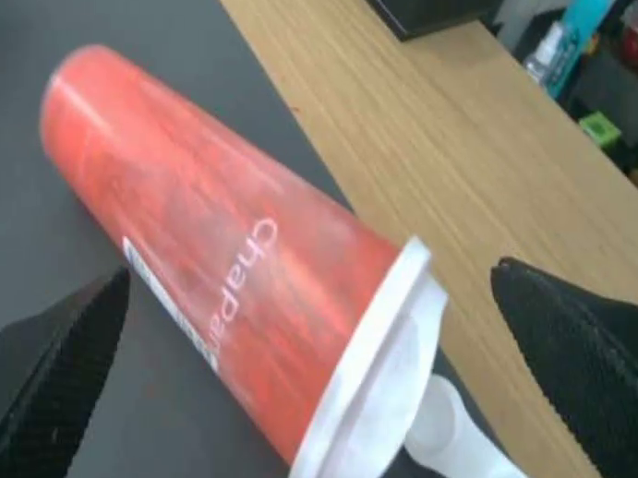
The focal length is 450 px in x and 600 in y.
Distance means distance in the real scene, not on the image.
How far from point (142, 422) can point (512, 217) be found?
27.4 centimetres

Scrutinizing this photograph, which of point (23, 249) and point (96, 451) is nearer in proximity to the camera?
point (96, 451)

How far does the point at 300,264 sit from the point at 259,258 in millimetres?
15

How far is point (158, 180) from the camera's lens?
18.3 cm

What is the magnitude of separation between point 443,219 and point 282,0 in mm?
199

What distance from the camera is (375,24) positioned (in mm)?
412

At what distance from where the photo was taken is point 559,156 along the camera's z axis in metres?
0.398

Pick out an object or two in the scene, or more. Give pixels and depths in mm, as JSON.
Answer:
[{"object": "lid", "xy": [370, 378], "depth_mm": 150}]

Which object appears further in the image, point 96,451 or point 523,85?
point 523,85

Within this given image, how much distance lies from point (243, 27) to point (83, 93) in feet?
0.584

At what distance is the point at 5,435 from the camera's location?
6.9cm

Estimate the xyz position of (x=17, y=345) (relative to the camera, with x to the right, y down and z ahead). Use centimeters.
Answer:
(-6.0, 1.6, 8.4)

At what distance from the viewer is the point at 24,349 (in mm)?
83

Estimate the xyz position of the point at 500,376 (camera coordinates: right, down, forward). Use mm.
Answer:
(104, 60, 270)

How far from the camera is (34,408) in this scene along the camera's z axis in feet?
0.248

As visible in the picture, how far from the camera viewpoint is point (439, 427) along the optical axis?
8.44 inches

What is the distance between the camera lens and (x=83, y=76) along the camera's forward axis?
0.672 feet

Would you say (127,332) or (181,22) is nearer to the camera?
(127,332)
